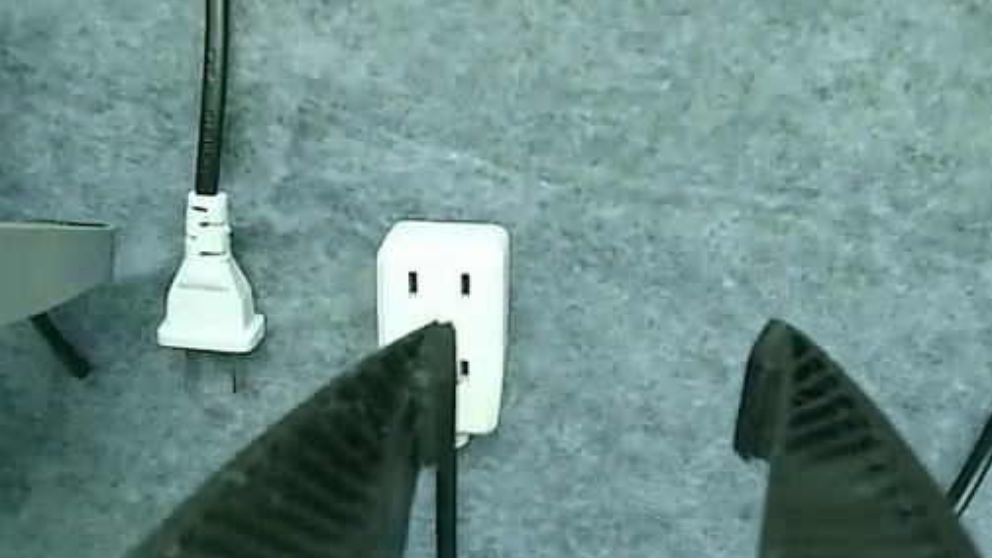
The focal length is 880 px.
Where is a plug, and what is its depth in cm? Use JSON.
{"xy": [213, 317], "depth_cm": 21.6}
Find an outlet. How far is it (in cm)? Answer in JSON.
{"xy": [439, 268], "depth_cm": 20.3}
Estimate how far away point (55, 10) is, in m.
0.216
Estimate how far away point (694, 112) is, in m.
0.217
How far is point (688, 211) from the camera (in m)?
0.221
